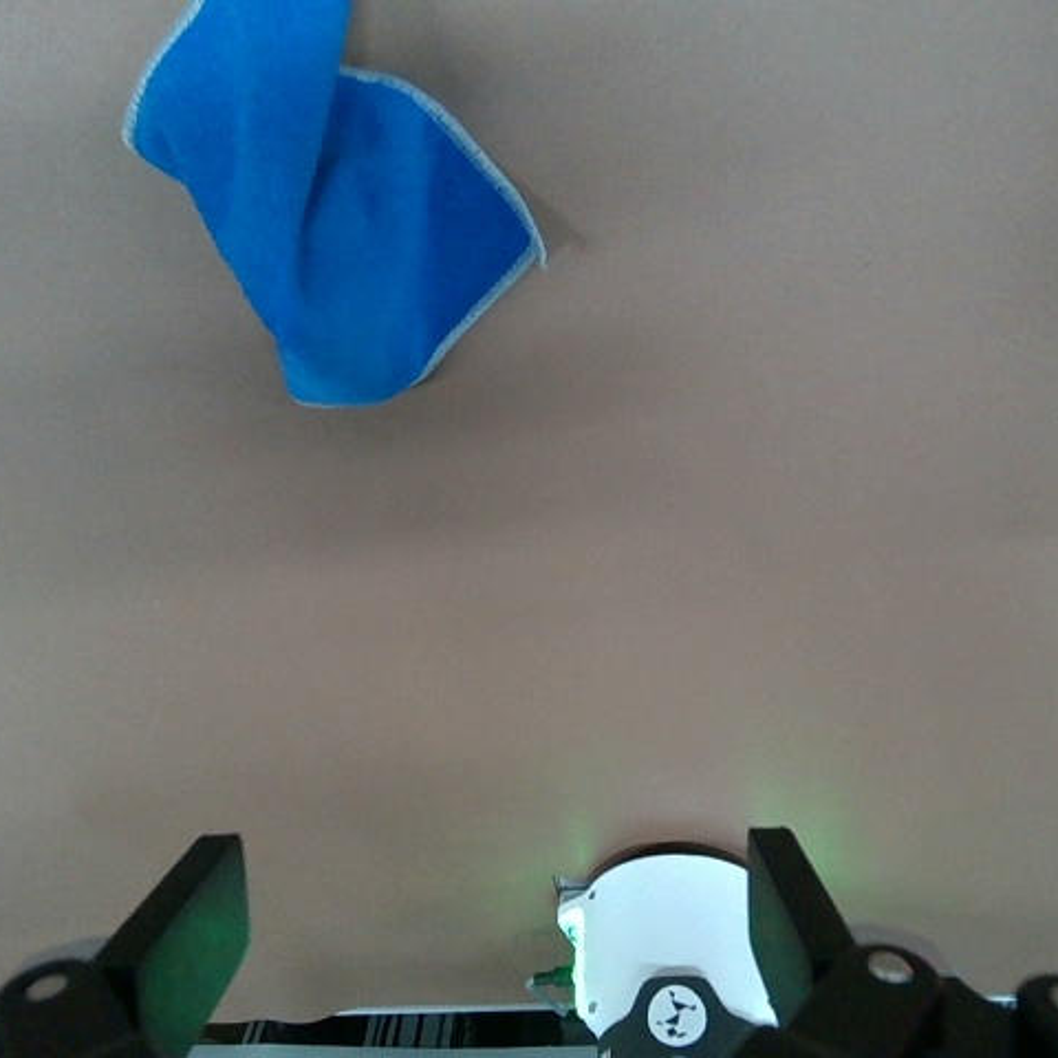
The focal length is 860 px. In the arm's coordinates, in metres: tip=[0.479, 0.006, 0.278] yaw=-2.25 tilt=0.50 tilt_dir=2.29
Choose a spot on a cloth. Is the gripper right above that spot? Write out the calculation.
Cloth: pixel (366, 230)
Going straight down, the gripper lands at: (581, 309)
Error right in the picture ~ -0.084 m
Error up in the picture ~ 0.047 m
Picture right, in the arm's axes = (cos(yaw), sin(yaw)) = (cos(-2.25), sin(-2.25)) = (-0.628, -0.778)
Picture up, in the arm's axes = (-sin(yaw), cos(yaw)) = (0.778, -0.628)
Move = error right * picture right + error up * picture up = -0.084 * (-0.628, -0.778) + 0.047 * (0.778, -0.628) = (0.089, 0.036) m
Target = tip + move = (0.479, 0.006) + (0.089, 0.036) = (0.568, 0.042) m
Length of the move = sqrt(0.089**2 + 0.036**2) = 0.096 m
Lined up (within 0.02 m)? 0.096 >= 0.02, so no
